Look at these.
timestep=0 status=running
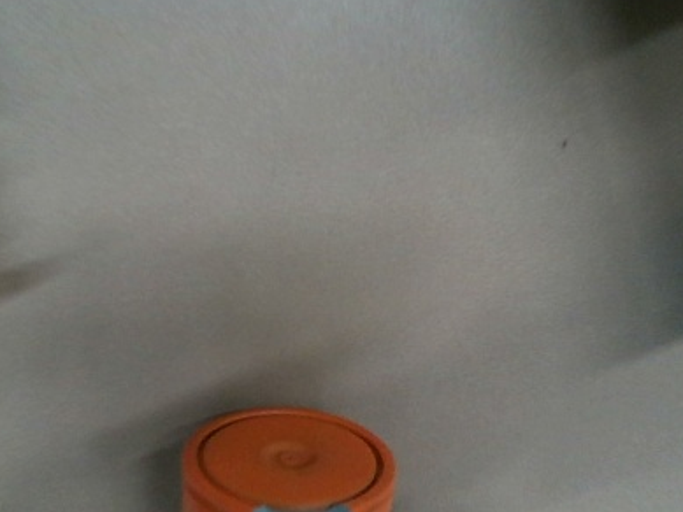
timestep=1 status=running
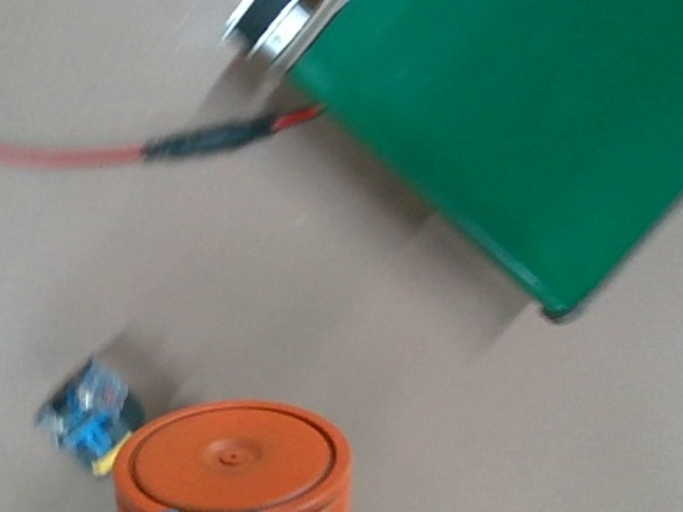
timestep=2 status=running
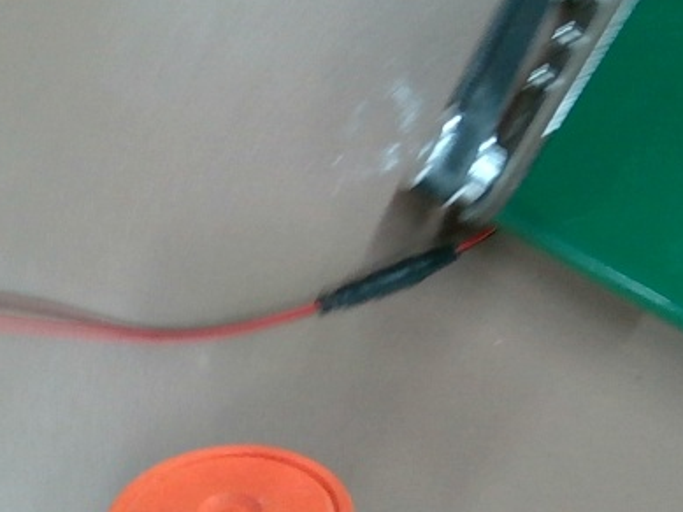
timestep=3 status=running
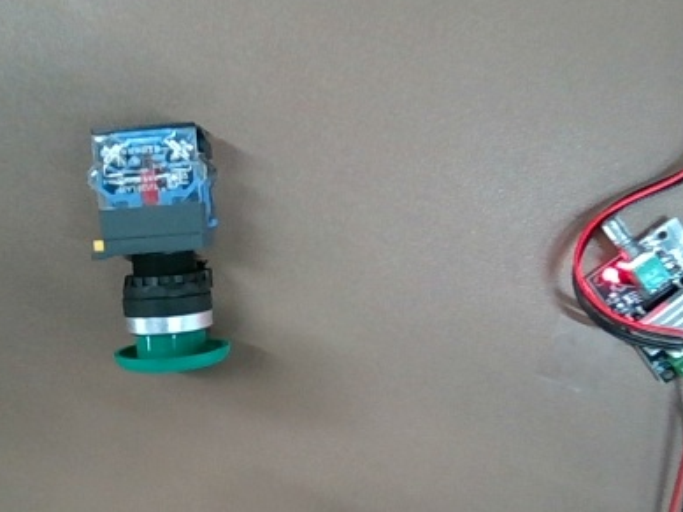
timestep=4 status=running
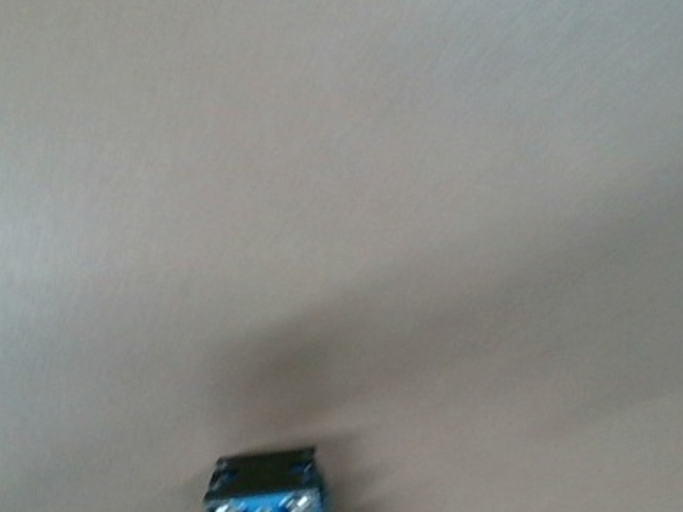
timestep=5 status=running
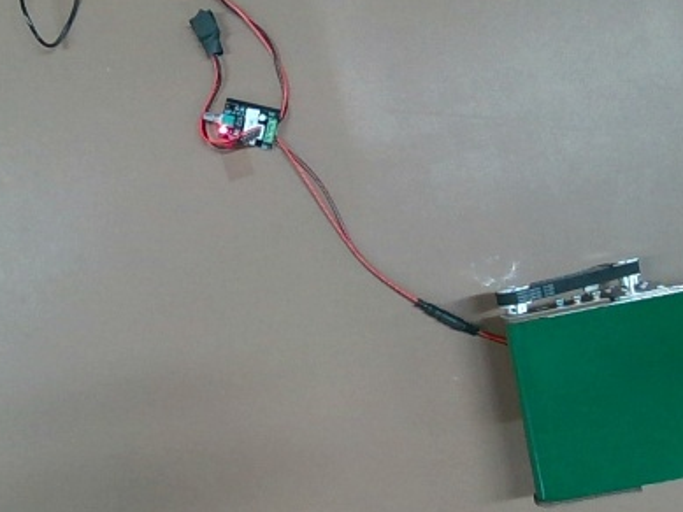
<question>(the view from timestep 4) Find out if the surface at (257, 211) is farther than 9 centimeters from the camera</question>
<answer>Yep</answer>
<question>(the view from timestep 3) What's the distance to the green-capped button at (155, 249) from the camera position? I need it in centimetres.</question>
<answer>21.0</answer>
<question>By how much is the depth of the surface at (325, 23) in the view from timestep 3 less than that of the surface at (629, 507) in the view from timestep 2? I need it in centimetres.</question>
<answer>8.0</answer>
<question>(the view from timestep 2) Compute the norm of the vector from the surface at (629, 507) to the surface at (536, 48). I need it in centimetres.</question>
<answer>21.3</answer>
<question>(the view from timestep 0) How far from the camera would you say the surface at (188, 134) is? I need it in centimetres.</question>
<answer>14.6</answer>
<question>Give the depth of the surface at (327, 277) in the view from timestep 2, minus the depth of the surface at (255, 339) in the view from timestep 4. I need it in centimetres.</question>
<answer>7.4</answer>
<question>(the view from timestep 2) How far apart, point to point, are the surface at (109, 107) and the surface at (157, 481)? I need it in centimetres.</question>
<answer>17.5</answer>
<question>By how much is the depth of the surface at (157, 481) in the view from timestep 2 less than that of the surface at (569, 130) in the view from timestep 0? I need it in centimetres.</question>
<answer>2.5</answer>
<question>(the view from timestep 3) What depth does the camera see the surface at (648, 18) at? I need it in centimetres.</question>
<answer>23.7</answer>
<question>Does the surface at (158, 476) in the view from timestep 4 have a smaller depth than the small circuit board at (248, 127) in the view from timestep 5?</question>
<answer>Yep</answer>
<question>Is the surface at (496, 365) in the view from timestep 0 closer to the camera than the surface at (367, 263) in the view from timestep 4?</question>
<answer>Yep</answer>
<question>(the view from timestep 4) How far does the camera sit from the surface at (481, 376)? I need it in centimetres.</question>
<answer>21.3</answer>
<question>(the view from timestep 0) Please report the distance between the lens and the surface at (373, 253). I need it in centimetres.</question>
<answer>15.7</answer>
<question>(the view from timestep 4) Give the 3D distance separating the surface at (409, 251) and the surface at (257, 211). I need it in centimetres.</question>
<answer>4.7</answer>
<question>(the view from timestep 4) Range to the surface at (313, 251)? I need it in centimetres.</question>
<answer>20.4</answer>
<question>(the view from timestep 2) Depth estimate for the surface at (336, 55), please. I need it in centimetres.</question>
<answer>26.7</answer>
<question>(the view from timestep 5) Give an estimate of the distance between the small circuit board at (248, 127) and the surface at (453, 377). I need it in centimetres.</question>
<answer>28.7</answer>
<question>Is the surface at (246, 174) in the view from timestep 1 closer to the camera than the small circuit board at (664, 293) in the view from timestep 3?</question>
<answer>Nope</answer>
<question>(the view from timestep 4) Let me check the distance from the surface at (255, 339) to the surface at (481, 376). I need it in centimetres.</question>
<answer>7.1</answer>
